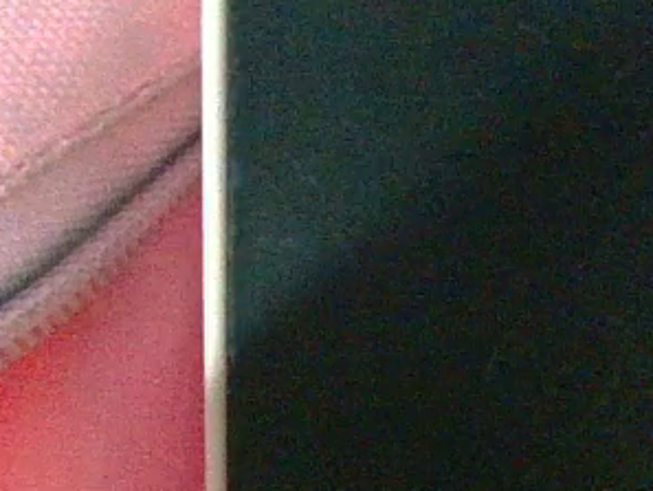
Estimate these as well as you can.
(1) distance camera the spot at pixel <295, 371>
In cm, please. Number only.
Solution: 7.2
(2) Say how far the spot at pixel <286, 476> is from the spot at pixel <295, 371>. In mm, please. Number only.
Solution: 9
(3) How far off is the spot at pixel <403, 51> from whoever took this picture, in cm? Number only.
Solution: 7.0
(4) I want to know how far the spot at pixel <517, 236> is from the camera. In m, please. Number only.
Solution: 0.070
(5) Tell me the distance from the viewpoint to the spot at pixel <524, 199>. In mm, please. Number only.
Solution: 70
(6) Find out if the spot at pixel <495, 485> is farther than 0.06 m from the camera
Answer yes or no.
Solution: Yes
